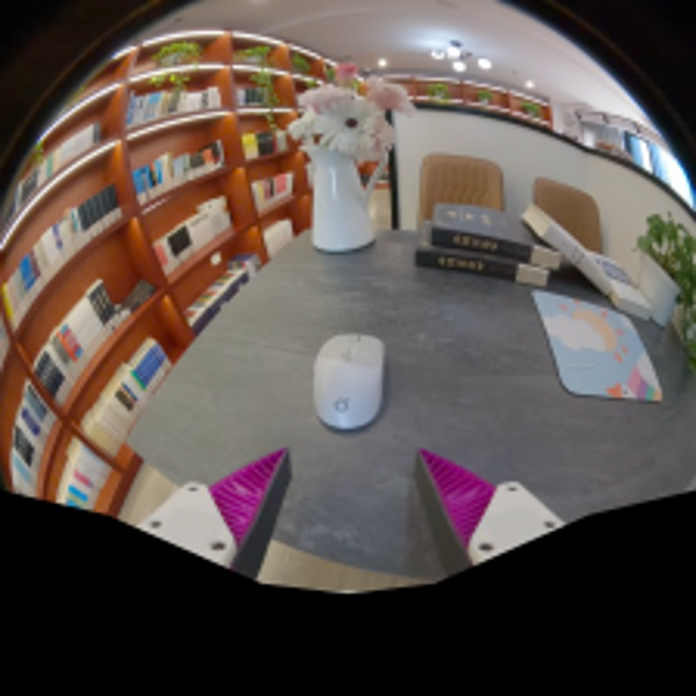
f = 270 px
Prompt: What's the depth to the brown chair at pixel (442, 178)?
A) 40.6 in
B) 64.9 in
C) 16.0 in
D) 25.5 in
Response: A

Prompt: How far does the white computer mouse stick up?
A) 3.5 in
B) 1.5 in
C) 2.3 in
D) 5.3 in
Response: B

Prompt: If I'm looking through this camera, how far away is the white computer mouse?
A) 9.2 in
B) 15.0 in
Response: A

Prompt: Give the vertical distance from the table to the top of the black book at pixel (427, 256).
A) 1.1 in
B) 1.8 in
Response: A

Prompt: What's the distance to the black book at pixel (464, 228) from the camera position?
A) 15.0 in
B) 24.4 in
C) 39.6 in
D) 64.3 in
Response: A

